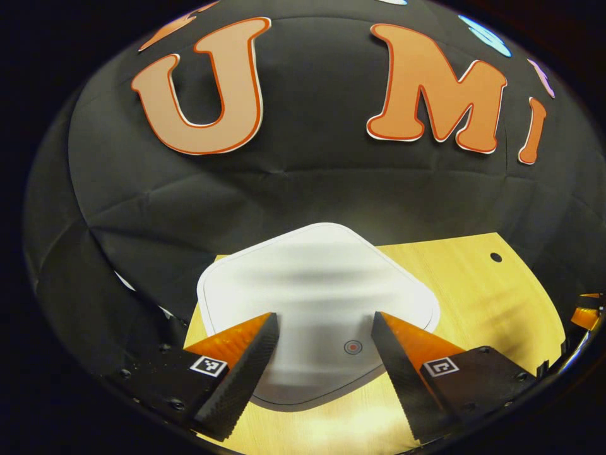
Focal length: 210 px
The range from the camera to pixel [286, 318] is 0.165 meters.
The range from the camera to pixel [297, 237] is 0.275 meters.
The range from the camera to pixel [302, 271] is 0.218 meters.
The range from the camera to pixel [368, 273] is 0.204 meters.
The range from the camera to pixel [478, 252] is 0.525 meters.
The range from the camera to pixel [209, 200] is 0.457 meters.
